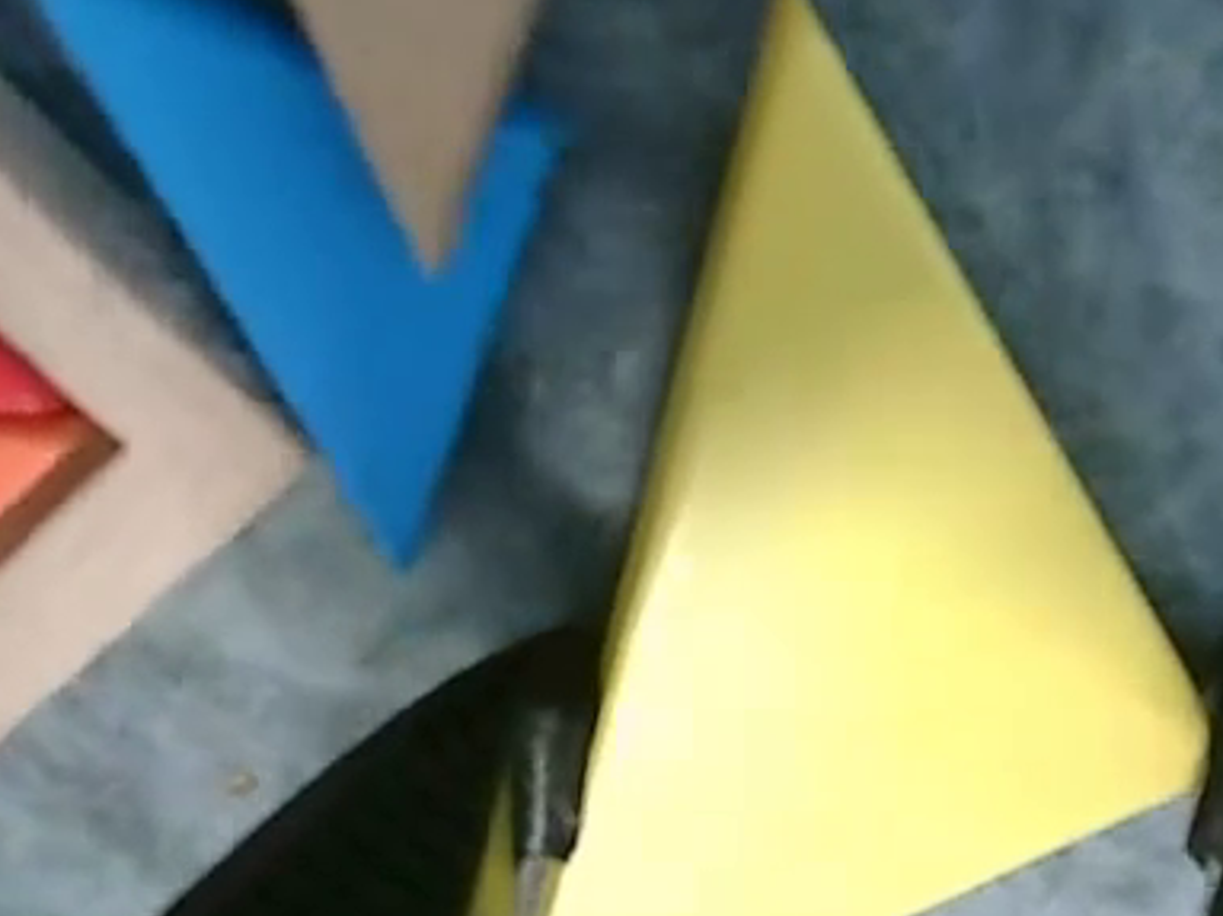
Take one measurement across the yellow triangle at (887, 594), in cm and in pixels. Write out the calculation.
True span: about 4.0 cm
Edge pixels: (635, 536), (1177, 661)
Apparent span = sqrt((1177 - 635)^2 + (661 - 536)^2) = 556 px
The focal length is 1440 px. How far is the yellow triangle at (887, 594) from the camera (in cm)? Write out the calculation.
Distance = focal length * true span / apparent span = 1440 * 4.0 / 556 = 10.4 cm
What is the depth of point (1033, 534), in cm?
9.8
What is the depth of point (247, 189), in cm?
8.6
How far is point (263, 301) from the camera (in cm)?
8.9
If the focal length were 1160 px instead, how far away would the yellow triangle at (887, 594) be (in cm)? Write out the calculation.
Distance = focal length * true span / apparent span = 1160 * 4.0 / 556 = 8.3 cm
